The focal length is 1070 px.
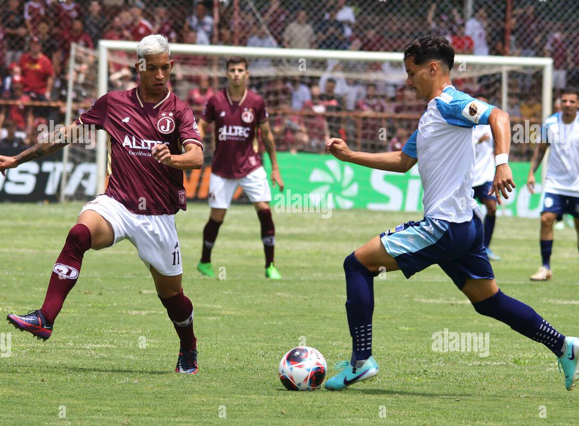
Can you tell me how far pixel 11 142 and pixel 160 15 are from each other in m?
4.64

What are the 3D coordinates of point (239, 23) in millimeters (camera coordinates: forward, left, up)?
(24288, 1123, 4293)

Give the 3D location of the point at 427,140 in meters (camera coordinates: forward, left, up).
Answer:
(6.74, -0.87, 0.46)

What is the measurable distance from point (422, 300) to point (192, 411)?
597cm

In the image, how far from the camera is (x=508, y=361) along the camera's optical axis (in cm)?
796

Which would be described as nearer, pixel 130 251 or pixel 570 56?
pixel 130 251

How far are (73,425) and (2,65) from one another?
18904 mm

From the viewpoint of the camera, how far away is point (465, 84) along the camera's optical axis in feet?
82.1

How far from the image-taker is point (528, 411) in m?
6.10

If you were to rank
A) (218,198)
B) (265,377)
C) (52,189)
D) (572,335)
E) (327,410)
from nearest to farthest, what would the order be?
(327,410), (265,377), (572,335), (218,198), (52,189)

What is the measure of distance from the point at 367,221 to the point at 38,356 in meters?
13.3

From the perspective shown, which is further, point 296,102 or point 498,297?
point 296,102

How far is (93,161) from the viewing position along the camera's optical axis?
22.6 metres

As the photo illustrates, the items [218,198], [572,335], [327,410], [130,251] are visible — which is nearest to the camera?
[327,410]

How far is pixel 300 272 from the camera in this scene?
45.3 feet

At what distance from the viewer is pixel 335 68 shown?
2482 cm

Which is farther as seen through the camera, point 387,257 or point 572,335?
point 572,335

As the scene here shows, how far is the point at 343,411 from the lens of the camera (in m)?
6.03

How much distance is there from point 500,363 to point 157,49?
337 centimetres

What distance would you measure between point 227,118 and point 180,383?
691 centimetres

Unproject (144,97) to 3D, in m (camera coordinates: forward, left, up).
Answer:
(7.14, 0.97, 0.77)

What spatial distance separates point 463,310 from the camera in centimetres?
1073

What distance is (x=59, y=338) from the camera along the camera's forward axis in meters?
8.46
